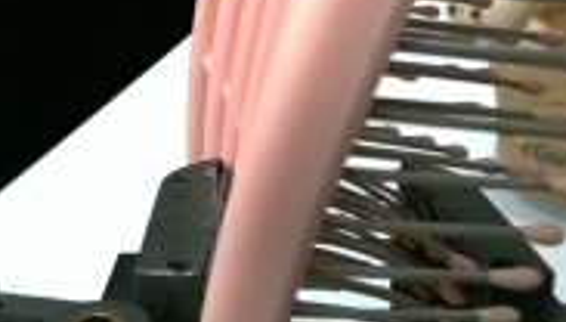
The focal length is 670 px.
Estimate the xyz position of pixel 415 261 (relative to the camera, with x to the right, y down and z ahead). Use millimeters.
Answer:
(17, 13, 86)

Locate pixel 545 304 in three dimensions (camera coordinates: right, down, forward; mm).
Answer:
(30, 17, 78)

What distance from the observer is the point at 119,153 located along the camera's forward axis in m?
0.51

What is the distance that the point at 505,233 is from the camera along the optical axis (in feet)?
0.27

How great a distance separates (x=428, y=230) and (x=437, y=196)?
0.039 ft

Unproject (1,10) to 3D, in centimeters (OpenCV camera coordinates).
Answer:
(-51.2, -27.3, 120.4)

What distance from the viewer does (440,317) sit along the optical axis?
0.08m

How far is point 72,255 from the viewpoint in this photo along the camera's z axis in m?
0.42

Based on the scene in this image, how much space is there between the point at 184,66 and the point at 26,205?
0.18 metres

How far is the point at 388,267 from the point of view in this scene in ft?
0.27

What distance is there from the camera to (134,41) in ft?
4.86

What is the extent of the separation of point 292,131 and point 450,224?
0.117ft

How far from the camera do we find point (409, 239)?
8.7 centimetres

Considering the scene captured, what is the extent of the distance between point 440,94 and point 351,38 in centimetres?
35.8

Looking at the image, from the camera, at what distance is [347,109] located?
5.3 cm

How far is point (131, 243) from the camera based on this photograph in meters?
0.41
